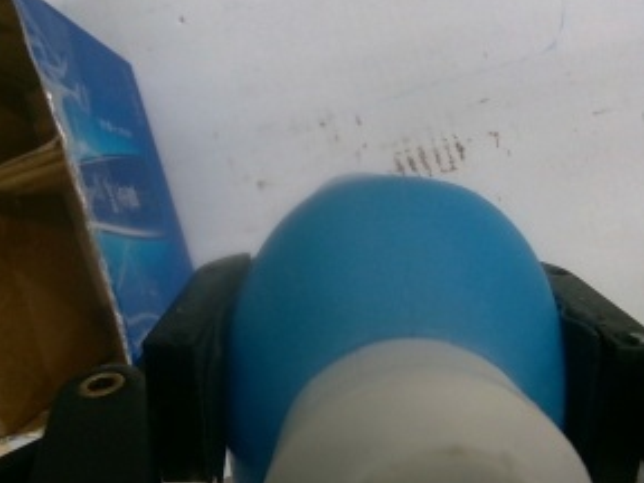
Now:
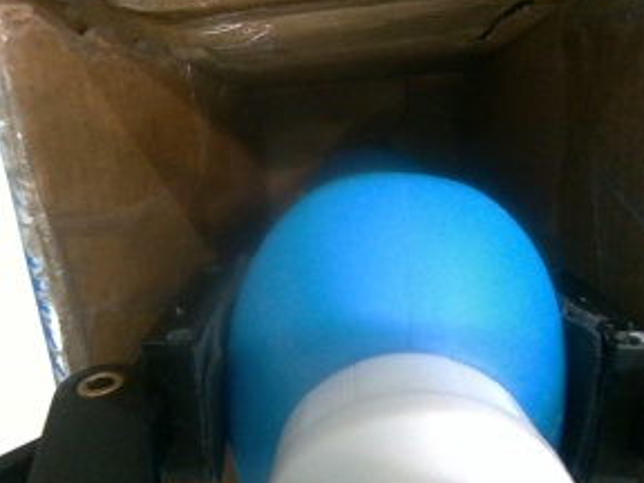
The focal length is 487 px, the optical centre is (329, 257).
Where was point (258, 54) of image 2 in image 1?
[23, 186]
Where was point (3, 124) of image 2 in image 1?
out of view
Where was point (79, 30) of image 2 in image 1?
out of view
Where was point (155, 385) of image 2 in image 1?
on the gripper
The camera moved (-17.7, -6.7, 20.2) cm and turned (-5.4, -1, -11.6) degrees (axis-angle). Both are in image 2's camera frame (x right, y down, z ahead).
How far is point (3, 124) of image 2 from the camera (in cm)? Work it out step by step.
In image 1: out of view, so can't triangulate
Depth: about 6.7 cm
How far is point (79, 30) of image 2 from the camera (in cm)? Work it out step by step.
In image 1: out of view, so can't triangulate
Depth: about 8.1 cm
